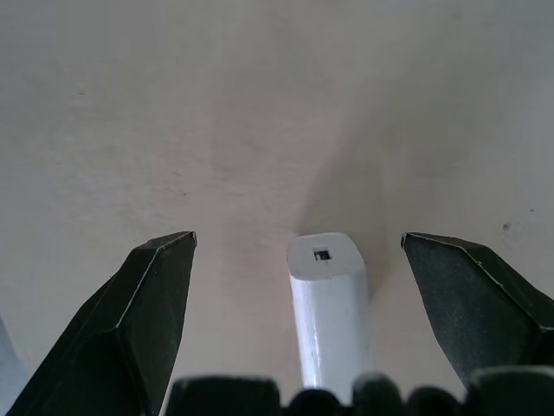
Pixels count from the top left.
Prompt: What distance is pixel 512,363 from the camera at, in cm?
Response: Estimated at 6.3 centimeters.

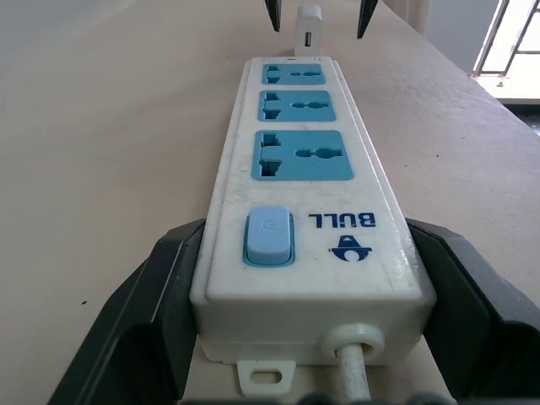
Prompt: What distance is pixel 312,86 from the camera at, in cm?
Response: Estimated at 16.0 centimeters.

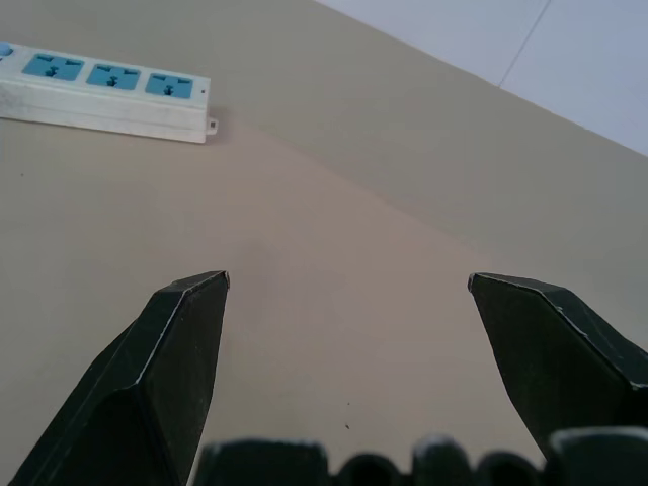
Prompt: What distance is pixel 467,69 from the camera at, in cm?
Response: Estimated at 55.4 centimeters.

